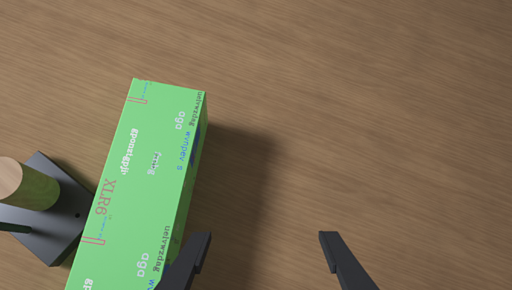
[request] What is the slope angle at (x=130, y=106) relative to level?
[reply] 0°
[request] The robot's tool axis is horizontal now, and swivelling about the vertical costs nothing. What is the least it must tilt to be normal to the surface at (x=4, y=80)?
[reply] 90°
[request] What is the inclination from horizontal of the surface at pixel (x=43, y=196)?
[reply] 90°
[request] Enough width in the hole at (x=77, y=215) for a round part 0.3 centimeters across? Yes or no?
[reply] yes
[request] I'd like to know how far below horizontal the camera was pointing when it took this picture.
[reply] 70°
